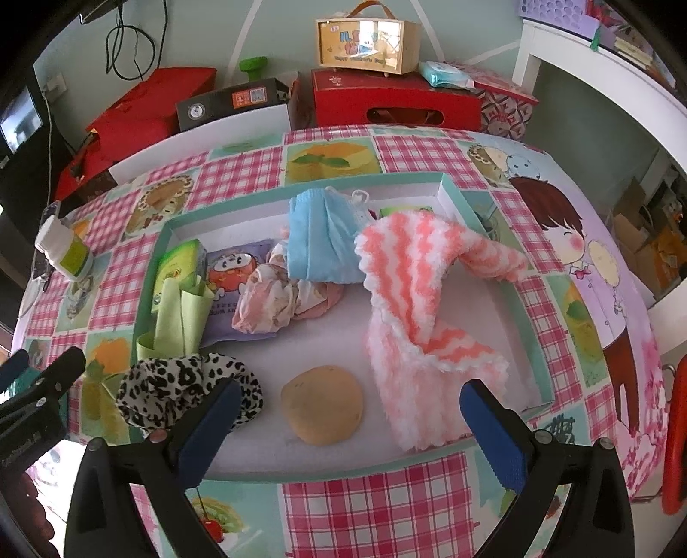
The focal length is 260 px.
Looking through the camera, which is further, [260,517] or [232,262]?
[232,262]

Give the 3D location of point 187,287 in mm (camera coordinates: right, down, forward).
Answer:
(-119, -11, 169)

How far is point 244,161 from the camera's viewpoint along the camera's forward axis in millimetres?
295

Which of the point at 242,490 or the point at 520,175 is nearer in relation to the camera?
the point at 242,490

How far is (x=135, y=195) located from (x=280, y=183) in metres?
0.260

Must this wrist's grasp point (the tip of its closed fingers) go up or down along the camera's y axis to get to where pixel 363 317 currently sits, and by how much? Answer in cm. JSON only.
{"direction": "up", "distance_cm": 2.6}

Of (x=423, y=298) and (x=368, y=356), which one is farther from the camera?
(x=368, y=356)

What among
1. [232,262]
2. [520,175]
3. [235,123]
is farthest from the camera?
[235,123]

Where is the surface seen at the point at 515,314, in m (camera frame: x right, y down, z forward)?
(0.123, 0.009, 0.167)

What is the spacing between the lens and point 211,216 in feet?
0.733

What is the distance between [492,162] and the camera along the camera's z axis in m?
0.290

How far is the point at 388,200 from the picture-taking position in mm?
245

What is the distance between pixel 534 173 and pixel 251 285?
39.1cm

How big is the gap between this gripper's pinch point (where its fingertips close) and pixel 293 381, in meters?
0.047

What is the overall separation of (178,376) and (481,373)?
0.565 feet

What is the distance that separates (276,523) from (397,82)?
2.084ft

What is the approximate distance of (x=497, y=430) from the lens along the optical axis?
2.73 inches

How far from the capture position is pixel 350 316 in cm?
19.0

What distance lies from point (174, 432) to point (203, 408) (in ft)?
0.051

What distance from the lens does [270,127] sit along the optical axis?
35.2cm

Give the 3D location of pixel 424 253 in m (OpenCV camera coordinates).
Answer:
(0.040, -0.026, 0.132)

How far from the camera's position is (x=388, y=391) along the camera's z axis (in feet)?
0.491

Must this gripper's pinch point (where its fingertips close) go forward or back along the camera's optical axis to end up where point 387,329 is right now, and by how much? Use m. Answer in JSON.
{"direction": "forward", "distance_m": 0.029}

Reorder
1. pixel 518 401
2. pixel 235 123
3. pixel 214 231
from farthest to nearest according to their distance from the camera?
pixel 235 123 → pixel 214 231 → pixel 518 401

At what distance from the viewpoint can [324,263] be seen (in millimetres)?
158

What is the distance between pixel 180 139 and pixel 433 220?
460 millimetres

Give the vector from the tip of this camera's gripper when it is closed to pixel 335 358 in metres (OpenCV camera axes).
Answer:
(-0.010, 0.001, 0.046)
